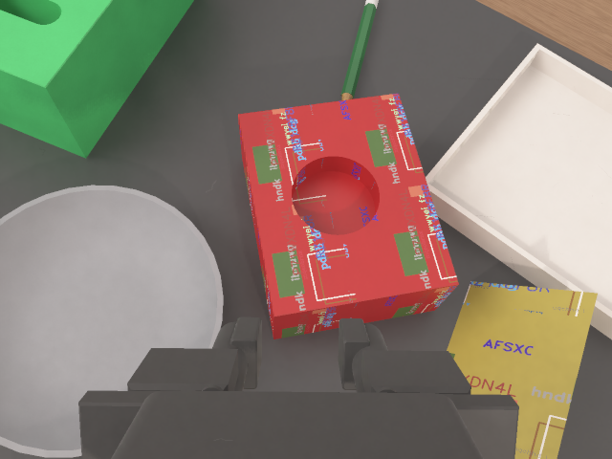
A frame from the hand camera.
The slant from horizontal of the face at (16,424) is 49 degrees.
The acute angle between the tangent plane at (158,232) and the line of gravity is 48 degrees.
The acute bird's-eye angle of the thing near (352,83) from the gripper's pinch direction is 77 degrees.
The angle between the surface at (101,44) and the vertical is 0 degrees.
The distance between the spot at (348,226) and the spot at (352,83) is 4 in.
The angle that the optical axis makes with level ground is 66 degrees.
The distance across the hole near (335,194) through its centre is 2 in.
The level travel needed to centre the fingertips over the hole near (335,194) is 4 in.
